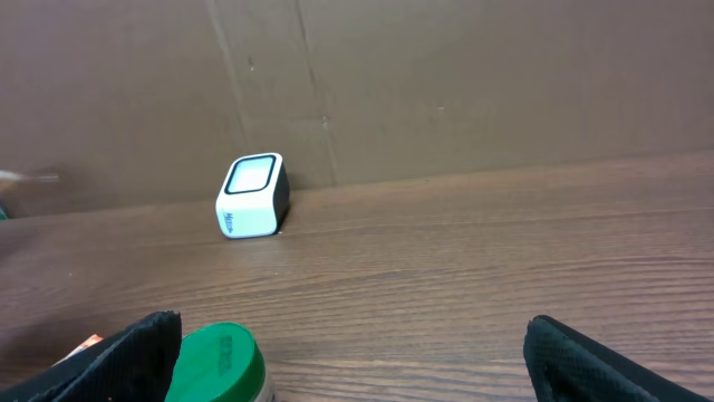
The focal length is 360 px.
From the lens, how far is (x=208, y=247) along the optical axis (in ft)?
1.754

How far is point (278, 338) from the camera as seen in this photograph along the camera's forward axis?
346 mm

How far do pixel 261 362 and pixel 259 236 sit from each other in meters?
0.321

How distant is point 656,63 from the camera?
49.2 centimetres

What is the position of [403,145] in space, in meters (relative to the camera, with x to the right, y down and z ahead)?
(0.083, -0.090, 0.605)

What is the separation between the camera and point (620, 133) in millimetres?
540

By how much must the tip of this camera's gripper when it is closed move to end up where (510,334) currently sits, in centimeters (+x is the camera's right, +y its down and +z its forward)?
(13.2, 7.9, 20.8)

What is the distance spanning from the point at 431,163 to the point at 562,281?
1.017ft

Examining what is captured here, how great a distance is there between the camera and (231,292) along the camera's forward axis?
425mm

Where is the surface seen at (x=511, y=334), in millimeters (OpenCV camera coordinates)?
(133, 113, 303)

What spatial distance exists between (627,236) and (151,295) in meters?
0.557

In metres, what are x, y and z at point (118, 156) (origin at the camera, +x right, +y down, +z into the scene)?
(-0.467, -0.085, 0.714)

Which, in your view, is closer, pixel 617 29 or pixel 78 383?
pixel 78 383

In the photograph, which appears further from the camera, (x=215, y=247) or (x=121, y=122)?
(x=121, y=122)

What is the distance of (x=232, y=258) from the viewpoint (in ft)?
1.617

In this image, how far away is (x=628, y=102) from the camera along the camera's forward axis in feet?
1.705

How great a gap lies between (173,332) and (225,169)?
0.629m

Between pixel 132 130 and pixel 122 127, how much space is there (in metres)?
0.022

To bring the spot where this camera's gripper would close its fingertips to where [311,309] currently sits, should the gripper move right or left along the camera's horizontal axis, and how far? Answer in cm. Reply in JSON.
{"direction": "left", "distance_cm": 4.3}

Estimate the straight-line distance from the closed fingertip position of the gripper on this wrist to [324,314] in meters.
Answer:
0.283

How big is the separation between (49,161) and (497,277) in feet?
2.904

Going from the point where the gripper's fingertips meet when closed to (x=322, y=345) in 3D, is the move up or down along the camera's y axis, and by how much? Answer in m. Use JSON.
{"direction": "down", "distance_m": 0.098}

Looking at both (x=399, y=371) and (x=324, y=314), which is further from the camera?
(x=324, y=314)

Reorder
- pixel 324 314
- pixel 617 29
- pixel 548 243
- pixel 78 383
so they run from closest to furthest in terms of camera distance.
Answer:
pixel 78 383, pixel 324 314, pixel 548 243, pixel 617 29

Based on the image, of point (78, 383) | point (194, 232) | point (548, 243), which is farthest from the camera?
point (194, 232)

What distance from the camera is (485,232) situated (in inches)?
17.36

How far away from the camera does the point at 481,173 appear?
1.953 feet
